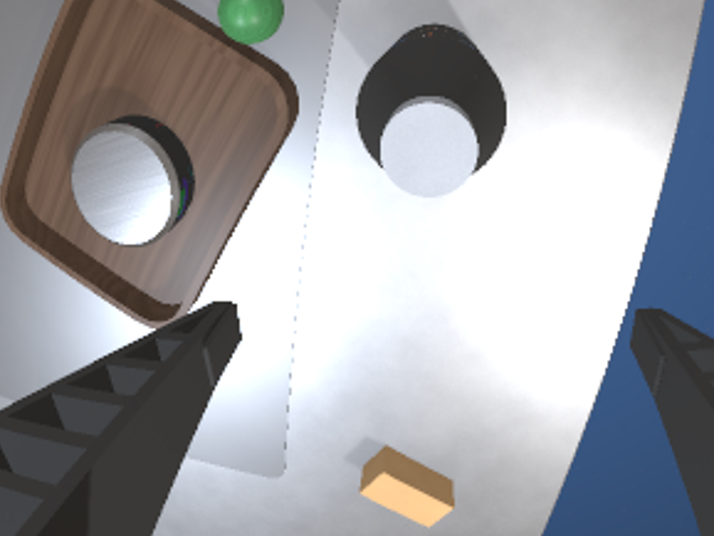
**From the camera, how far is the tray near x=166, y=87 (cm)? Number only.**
36.6

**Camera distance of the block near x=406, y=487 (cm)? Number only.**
45.7

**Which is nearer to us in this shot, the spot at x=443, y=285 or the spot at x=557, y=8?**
spot at x=557, y=8

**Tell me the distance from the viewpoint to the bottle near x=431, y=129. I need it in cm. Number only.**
17.2

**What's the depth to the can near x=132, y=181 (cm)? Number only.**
36.1

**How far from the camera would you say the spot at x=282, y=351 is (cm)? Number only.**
44.9

